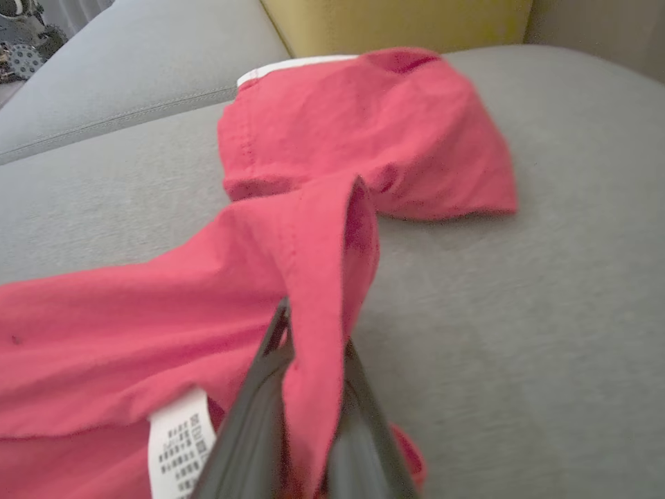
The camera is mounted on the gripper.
- Looking at this photo, what's the depth of the red cloth at [102, 325] (centimeters)? Reply in plain English.
- Relative to the camera, the red cloth at [102, 325] sits at a depth of 13.5 cm.
- the depth at the spot at [476, 364] (centimeters)? Reply in plain English.
- The estimated depth of the spot at [476, 364] from the camera is 13.6 cm.
- depth from camera for the spot at [174, 280]
Give it in centimeters. Reply in plain English.
- From the look of it, the spot at [174, 280] is 13.3 cm from the camera.
- Please compare the spot at [571, 104] and the spot at [620, 257] and say which is nearer to the camera. Reply in plain English.
- Looking at the spot at [571, 104] and the spot at [620, 257], the camera sits closer to the spot at [620, 257].
- Next, the distance between the spot at [476, 364] and the red cloth at [102, 325]. Give it in centimeters. Reply in plain English.
- Measured point to point, the spot at [476, 364] and the red cloth at [102, 325] are 15.5 cm apart.
